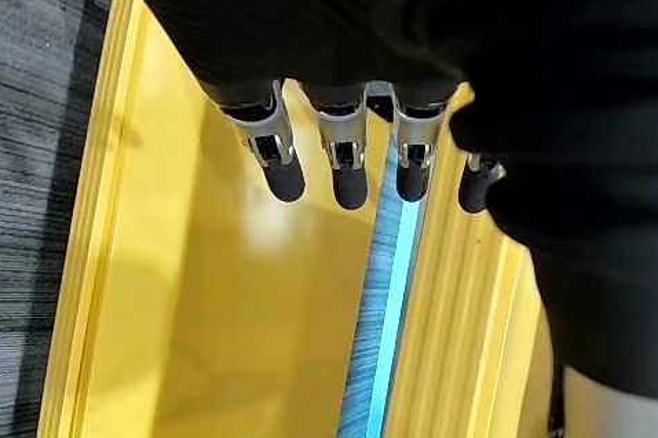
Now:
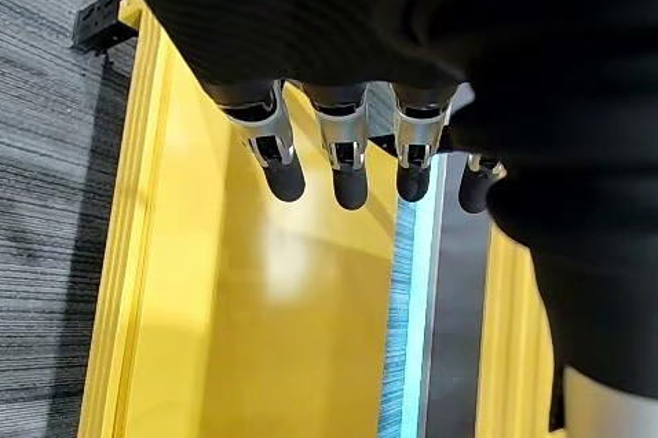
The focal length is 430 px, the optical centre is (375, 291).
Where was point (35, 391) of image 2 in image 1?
[11, 323]
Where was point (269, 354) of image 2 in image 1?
[239, 305]
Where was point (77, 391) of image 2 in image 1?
[50, 325]
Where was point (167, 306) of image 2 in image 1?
[136, 252]
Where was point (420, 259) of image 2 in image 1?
[408, 223]
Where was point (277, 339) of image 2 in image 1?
[248, 291]
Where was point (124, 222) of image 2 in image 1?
[95, 167]
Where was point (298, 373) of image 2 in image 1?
[267, 325]
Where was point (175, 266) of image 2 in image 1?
[145, 214]
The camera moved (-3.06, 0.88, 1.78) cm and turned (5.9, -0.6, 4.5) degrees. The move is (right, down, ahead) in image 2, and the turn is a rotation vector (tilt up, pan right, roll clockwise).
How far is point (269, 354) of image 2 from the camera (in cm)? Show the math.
Same point in image 1: (239, 305)
Lens distortion: small
With the camera's turn undone = (239, 305) rotated by (-5.9, 0.6, -4.5) degrees = (246, 360)
Parallax in x = 246 - 269 = -23 px
Pixels from centre = 246 - 375 = -129 px
Depth = (focal length × move right - pixels from centre × move ahead) / parallax = (430 × (-3.06) - (-129) × 1.78) / (-23) = (-1315.8 - (-229.62)) / (-23) = -1086.18 / (-23) = 47.2 cm
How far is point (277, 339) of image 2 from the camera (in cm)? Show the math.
Same point in image 1: (248, 291)
Lens distortion: small
With the camera's turn undone = (248, 291) rotated by (-5.9, 0.6, -4.5) degrees = (254, 345)
Parallax in x = 254 - 277 = -23 px
Pixels from centre = 254 - 375 = -121 px
Depth = (focal length × move right - pixels from centre × move ahead) / parallax = (430 × (-3.06) - (-121) × 1.78) / (-23) = (-1315.8 - (-215.38)) / (-23) = -1100.42 / (-23) = 47.8 cm
